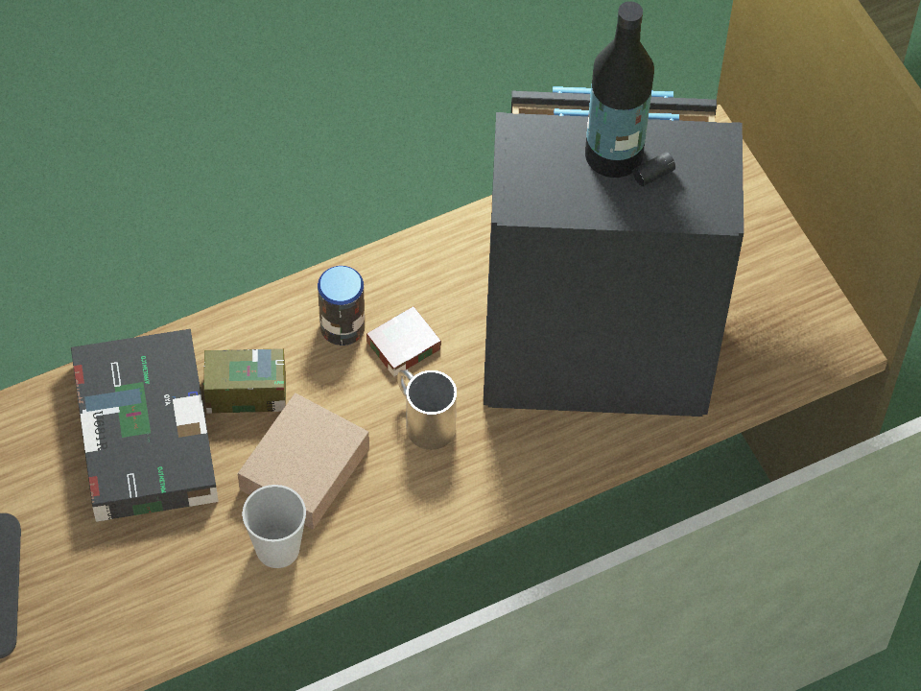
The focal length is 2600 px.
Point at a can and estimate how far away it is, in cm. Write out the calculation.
Position in the image: (342, 305)
Endpoints: (319, 306), (364, 304)
Size in pixels = sqrt((364 - 319)^2 + (306 - 304)^2) = 45 px
Physical size: about 6.4 cm
Depth = focal length * physical size / size in pixels = 2600 * 6.4 / 45 = 369.8 cm
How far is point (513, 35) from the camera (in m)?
4.954
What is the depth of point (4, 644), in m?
3.535
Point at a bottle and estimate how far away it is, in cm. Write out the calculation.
Position in the image: (620, 99)
Endpoints: (591, 86), (650, 92)
Size in pixels = sqrt((650 - 591)^2 + (92 - 86)^2) = 59 px
Physical size: about 7.4 cm
Depth = focal length * physical size / size in pixels = 2600 * 7.4 / 59 = 326.1 cm
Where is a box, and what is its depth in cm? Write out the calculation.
Position in the image: (403, 341)
Endpoints: (378, 356), (429, 326)
Size in pixels = sqrt((429 - 378)^2 + (356 - 326)^2) = 59 px
Physical size: about 8.7 cm
Depth = focal length * physical size / size in pixels = 2600 * 8.7 / 59 = 383.4 cm
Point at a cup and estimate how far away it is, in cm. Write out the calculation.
Position in the image: (275, 524)
Endpoints: (274, 485), (274, 567)
Size in pixels = 567 - 485 = 82 px
Physical size: about 11.8 cm
Depth = focal length * physical size / size in pixels = 2600 * 11.8 / 82 = 374.1 cm
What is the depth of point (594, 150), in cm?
334.1
